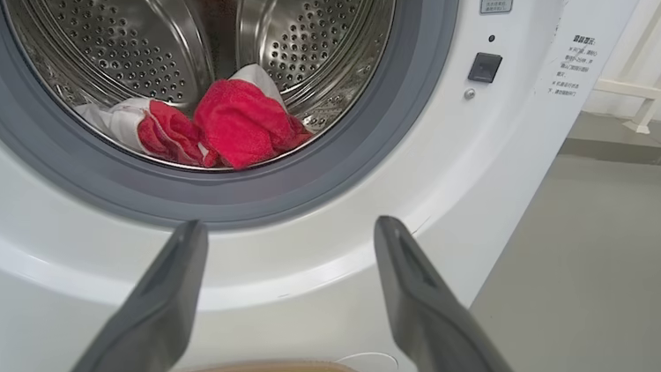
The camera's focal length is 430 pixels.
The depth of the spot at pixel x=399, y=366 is 521 millimeters.
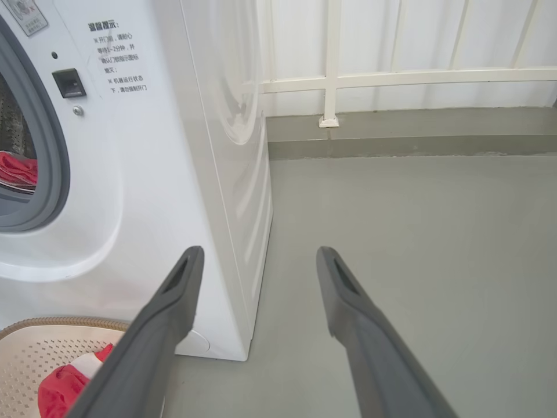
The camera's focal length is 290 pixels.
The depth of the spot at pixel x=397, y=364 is 62 millimeters.
